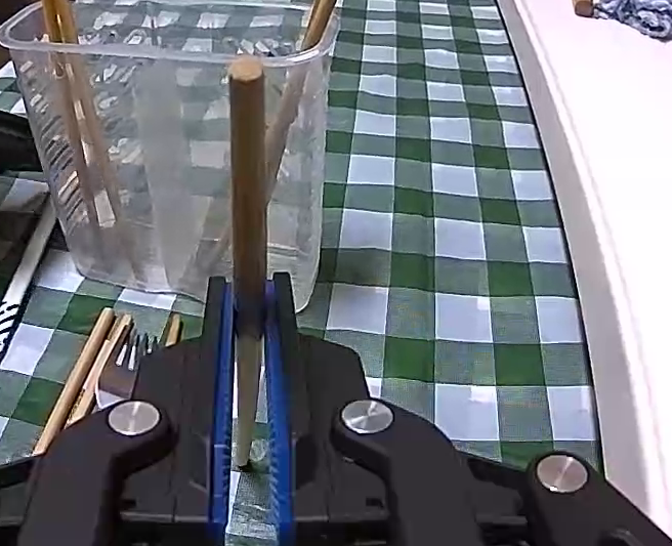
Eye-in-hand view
Work out how far the spot at (176, 374) is from the camera's viewpoint. A rough figure will do. Tell me briefly.

The depth of the spot at (176, 374) is 95 millimetres.

Given the spot at (176, 318) and the upright wooden chopstick near (244, 179), return the one farther from the camera. Answer in a sentence.

Of the spot at (176, 318) and the upright wooden chopstick near (244, 179), the one sitting further away is the spot at (176, 318).

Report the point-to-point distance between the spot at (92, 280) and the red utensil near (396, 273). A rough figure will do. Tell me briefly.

The camera can't see the red utensil from here.

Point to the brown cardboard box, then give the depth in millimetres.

I don't see a brown cardboard box.

